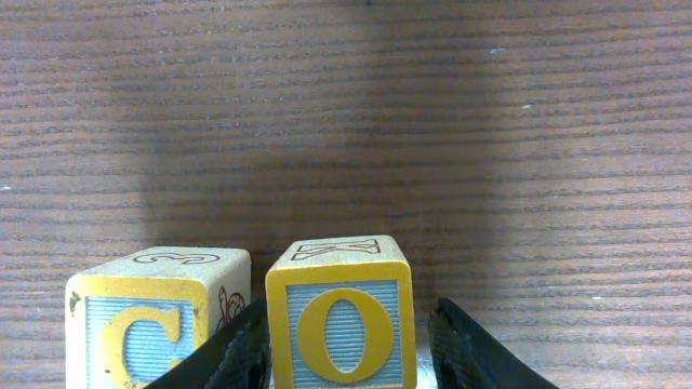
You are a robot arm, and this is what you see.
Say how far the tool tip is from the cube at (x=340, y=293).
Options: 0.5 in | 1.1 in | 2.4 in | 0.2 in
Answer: 1.1 in
